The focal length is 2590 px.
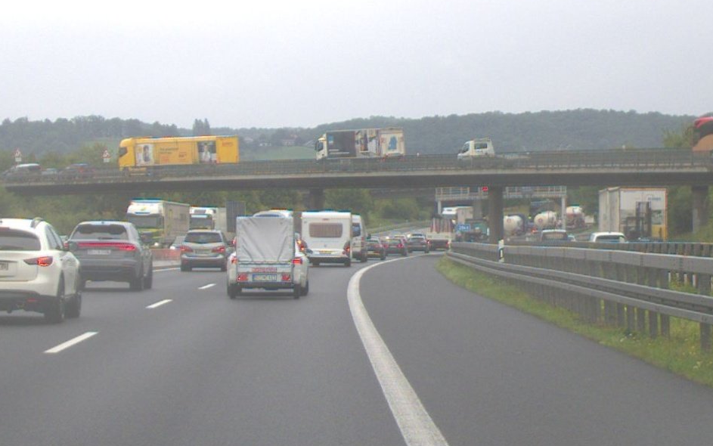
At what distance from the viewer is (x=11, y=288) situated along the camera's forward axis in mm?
38946

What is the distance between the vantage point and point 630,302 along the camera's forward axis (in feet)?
139

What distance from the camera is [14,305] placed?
3920cm

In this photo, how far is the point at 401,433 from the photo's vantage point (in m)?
19.0

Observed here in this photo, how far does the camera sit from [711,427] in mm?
19903

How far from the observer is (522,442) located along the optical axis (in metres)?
18.4

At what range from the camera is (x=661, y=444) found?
18576mm

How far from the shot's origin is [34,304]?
1537 inches
